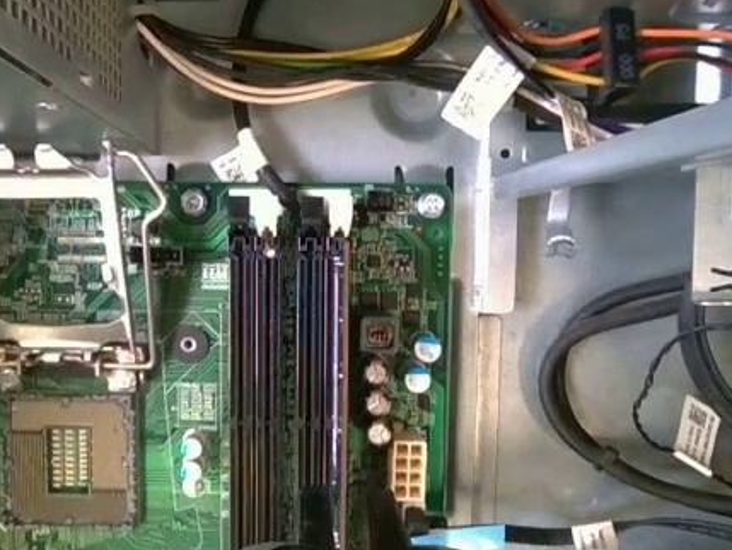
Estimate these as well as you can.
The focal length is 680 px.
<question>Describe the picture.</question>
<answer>It shows the inside of an open computer case, with a green motherboard on the left and bundles of cables along the top and right.</answer>
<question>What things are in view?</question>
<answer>Circuit board, cables, metal case, labels, memory slots</answer>
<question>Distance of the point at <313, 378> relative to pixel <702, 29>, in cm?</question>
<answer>15.1</answer>
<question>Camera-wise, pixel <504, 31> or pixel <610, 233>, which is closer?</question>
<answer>pixel <504, 31></answer>
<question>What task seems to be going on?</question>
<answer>Someone or a robot seems to be working on the inside of a computer.</answer>
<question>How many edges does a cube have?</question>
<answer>A cube has 12 edges.</answer>
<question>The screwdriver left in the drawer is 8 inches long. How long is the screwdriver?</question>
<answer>The screwdriver is 8 inches long.</answer>
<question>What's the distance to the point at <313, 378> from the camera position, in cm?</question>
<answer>19.9</answer>
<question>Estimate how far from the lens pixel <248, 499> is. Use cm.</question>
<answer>20.1</answer>
